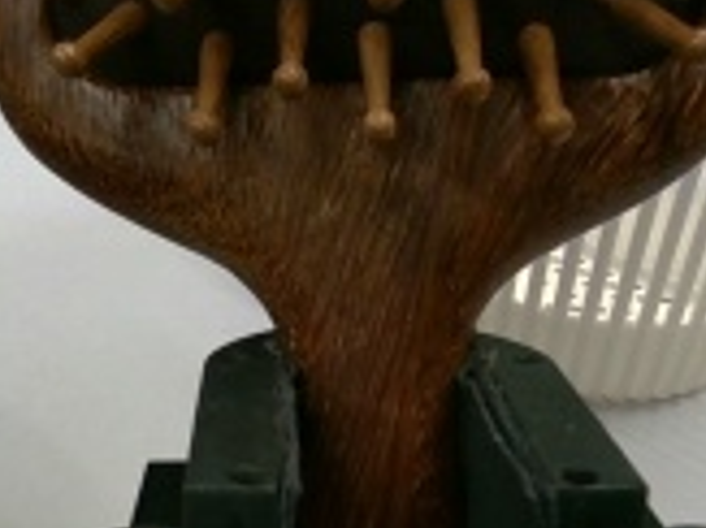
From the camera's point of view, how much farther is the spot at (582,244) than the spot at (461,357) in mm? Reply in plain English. By about 171 mm.
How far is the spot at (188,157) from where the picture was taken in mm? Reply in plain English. Depth: 87 mm.
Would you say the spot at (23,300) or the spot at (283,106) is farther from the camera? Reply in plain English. The spot at (23,300) is further away.
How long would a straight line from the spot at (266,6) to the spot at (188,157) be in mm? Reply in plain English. I'd say 15 mm.
